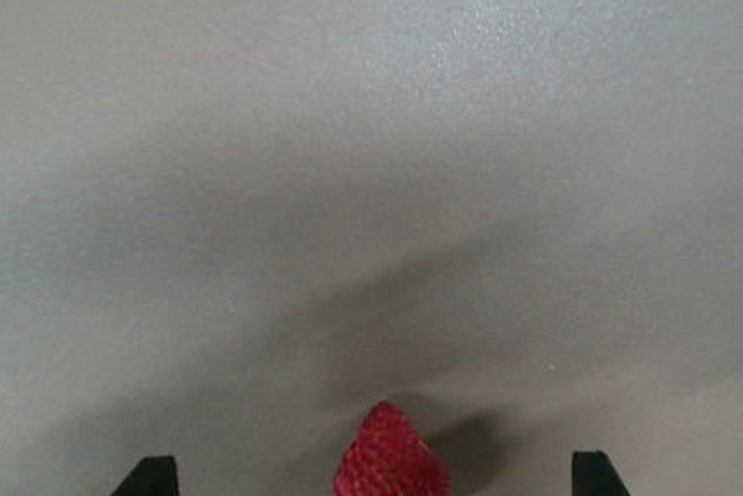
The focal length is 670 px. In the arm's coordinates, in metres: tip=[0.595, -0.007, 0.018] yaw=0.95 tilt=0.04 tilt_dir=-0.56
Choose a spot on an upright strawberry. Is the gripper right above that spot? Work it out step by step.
Upright strawberry: at (389, 481)
Going straight down, the gripper lands at: (381, 421)
Error right in the image ≈ 0.002 m
Error up in the image ≈ -0.012 m
Image right, in the arm's axes = (cos(yaw), sin(yaw)) = (cos(0.95), sin(0.95)) = (0.582, 0.813)
Image up, in the arm's axes = (-sin(yaw), cos(yaw)) = (-0.813, 0.582)
Move = error right × image right + error up × image up = 0.002 × (0.582, 0.813) + (-0.012) × (-0.813, 0.582) = (0.011, -0.005) m
Goal = tip + move = (0.595, -0.007) + (0.011, -0.005) = (0.606, -0.012) m
Length of the move = √(0.011² + (-0.005)²) = 0.012 m
Lined up (within 0.02 m)? 0.012 < 0.02, so yes
